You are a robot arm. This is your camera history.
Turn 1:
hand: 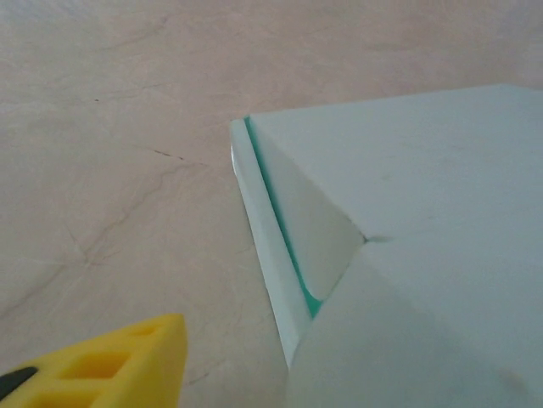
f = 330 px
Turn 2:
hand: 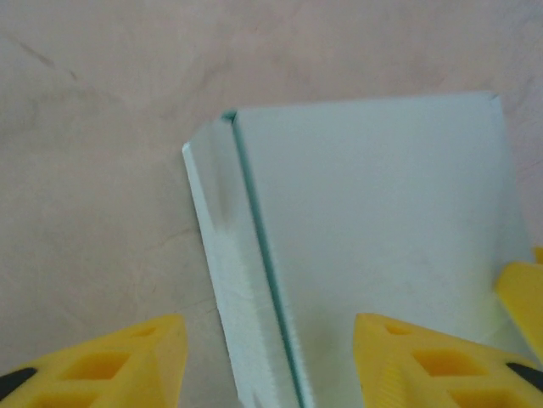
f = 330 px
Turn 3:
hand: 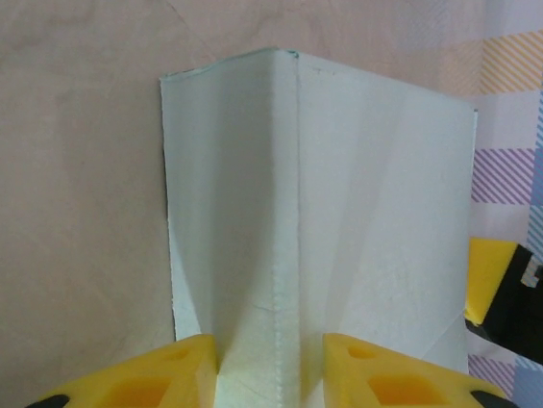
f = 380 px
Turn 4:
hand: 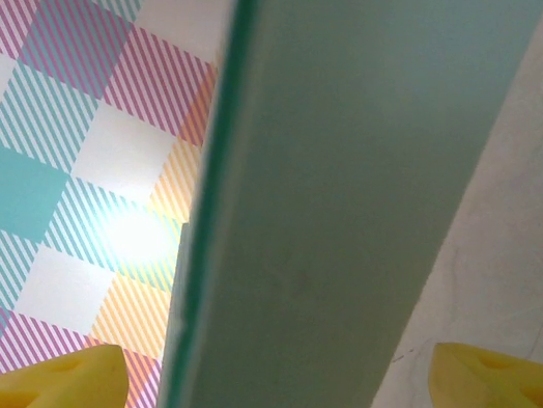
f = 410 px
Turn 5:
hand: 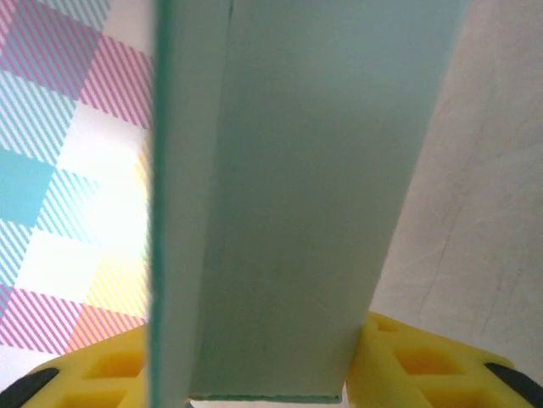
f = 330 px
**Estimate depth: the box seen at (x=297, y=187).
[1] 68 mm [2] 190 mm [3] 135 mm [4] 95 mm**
[1]

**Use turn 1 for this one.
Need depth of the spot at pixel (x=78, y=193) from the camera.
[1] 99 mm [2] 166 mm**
[2]

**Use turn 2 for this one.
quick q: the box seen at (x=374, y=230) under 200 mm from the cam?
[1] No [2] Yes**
[2]

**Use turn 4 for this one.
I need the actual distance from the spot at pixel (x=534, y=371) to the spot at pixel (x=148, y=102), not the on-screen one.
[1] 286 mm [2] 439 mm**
[2]

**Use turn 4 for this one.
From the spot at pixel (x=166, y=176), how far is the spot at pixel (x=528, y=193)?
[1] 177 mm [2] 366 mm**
[2]

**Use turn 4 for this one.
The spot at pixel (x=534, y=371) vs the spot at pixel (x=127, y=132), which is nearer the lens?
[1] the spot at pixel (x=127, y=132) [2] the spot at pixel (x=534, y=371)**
[2]

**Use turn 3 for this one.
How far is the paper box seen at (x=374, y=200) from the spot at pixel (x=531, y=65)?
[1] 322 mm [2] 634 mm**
[2]

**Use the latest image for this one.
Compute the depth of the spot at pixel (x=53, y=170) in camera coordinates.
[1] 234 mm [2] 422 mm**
[2]

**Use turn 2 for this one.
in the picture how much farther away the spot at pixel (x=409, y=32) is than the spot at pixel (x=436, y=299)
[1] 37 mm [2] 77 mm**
[2]

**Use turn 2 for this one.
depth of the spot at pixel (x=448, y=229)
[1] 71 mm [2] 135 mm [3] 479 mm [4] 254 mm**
[2]

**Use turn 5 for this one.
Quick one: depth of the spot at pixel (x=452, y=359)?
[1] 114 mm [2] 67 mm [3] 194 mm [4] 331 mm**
[2]

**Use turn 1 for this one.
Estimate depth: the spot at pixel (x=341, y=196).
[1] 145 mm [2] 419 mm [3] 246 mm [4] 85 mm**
[4]

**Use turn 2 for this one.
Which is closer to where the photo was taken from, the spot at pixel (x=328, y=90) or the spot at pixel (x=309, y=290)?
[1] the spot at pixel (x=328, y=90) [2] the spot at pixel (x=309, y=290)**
[2]

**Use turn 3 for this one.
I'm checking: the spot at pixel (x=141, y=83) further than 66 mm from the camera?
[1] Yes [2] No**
[1]

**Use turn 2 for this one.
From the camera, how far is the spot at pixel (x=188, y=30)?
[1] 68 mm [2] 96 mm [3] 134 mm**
[3]

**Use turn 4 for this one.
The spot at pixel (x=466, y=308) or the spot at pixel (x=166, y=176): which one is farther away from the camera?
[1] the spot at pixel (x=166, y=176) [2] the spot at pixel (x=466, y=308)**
[1]

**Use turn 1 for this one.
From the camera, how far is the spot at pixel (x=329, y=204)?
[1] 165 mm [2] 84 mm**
[2]

